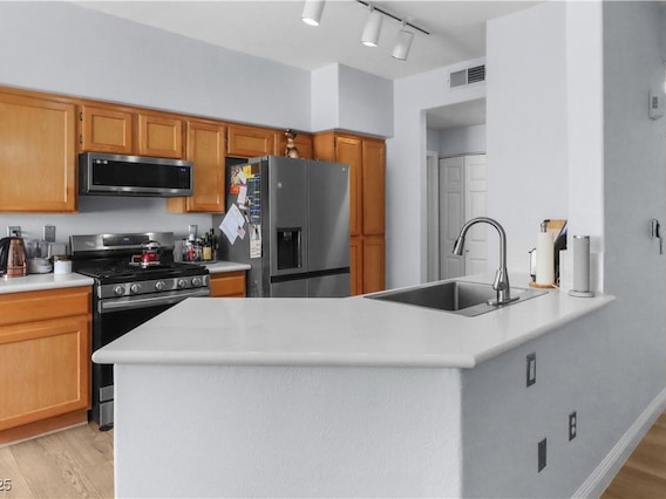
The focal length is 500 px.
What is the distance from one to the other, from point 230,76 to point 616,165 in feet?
9.09

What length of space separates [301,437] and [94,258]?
8.69 ft

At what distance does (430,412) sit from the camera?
133cm

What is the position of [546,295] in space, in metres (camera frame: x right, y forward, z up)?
(0.92, 2.16, -0.20)

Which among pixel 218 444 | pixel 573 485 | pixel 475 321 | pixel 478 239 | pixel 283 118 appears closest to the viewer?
pixel 218 444

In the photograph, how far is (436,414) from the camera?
133 centimetres

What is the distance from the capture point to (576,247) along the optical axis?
2.19m

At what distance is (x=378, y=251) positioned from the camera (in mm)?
4841

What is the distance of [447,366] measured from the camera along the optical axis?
48.3 inches

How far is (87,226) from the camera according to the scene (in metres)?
3.43

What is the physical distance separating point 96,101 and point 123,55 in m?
0.37

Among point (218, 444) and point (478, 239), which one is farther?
point (478, 239)

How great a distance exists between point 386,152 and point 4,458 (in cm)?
387

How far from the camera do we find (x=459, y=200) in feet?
18.9

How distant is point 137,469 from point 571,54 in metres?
2.44

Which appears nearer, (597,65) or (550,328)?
(550,328)

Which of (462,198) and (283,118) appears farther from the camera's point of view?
(462,198)

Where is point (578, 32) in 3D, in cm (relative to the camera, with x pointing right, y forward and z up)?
(112, 231, 100)

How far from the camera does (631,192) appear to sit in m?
2.62

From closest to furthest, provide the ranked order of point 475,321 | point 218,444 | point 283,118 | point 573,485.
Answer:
1. point 218,444
2. point 475,321
3. point 573,485
4. point 283,118

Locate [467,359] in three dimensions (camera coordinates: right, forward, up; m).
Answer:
(0.33, 1.23, -0.27)

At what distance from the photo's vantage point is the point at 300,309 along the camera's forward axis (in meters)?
1.75

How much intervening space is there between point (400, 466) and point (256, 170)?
2737mm
